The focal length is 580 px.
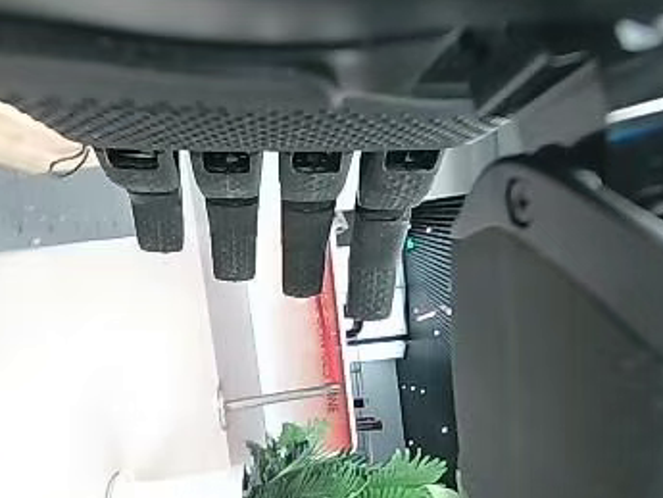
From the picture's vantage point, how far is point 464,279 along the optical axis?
87mm

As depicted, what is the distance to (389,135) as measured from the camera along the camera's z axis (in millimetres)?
77

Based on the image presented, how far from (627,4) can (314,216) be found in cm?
9.8

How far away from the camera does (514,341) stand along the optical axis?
75mm

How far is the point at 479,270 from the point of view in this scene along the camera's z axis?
82 millimetres

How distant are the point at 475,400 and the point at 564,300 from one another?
0.091ft

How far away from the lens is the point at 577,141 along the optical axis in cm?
6.6

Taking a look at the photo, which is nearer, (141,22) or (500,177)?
(141,22)

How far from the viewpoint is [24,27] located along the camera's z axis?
0.170ft

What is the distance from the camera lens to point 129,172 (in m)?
0.123

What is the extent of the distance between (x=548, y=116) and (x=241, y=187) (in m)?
0.083

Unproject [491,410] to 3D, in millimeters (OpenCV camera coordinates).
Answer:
(23, 23, 83)

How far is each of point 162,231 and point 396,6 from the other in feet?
0.383

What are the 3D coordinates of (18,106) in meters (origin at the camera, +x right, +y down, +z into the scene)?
(-0.036, -0.016, 0.065)

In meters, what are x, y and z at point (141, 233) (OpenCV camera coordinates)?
(-0.053, -0.004, 0.158)

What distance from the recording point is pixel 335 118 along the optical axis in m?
0.071

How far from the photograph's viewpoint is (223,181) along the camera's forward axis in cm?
13.1

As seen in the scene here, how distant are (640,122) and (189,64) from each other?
0.044 meters
